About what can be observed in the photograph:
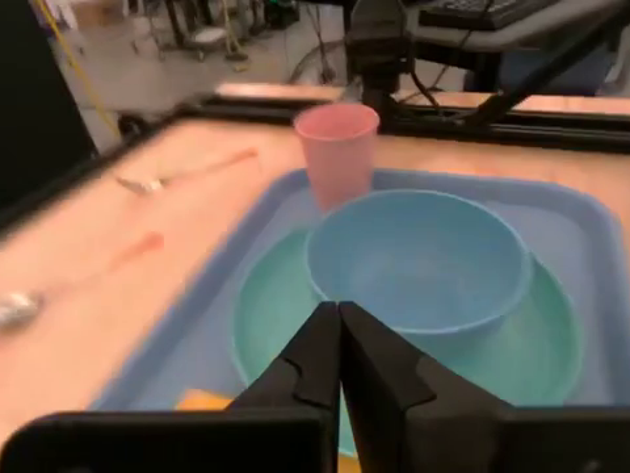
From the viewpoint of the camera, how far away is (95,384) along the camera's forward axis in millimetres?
328

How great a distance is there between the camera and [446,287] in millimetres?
332

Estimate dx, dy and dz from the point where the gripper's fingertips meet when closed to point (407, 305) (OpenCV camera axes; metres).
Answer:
(0.065, 0.032, 0.217)

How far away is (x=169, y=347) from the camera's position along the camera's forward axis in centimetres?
34.9

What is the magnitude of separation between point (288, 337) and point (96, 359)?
16.5 cm

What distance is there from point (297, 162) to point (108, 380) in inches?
14.73

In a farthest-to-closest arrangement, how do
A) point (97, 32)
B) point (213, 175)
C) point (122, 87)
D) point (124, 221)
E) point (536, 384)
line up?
1. point (97, 32)
2. point (122, 87)
3. point (213, 175)
4. point (124, 221)
5. point (536, 384)

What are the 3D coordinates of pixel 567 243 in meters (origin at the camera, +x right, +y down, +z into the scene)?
(0.233, 0.007, 0.403)

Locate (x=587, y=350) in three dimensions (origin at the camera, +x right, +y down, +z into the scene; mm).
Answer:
(197, 82, 315)

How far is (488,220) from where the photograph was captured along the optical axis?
315 millimetres

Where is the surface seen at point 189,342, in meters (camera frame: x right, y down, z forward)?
(-0.106, 0.089, 0.353)

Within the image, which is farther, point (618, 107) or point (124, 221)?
point (618, 107)

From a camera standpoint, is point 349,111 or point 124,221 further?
point 124,221

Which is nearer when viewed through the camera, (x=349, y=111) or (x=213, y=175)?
(x=349, y=111)

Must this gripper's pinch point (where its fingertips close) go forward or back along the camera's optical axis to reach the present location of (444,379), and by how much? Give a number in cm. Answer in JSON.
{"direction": "back", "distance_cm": 4.3}

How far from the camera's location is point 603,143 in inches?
20.95

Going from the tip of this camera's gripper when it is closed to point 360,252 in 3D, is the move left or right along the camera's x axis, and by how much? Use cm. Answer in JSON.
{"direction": "right", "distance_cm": 3.1}

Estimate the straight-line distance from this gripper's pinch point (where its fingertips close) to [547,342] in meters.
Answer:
0.258

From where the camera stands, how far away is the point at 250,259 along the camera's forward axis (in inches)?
17.02

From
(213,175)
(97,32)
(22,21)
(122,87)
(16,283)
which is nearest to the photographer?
(16,283)

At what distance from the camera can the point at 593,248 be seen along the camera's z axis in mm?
385

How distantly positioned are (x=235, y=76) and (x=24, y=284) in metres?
3.531

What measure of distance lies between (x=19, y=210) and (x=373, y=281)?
18.99 inches

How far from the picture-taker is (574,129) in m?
0.557

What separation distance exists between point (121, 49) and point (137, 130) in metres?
4.916

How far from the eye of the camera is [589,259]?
0.382 metres

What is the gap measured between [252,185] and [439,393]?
50.9 cm
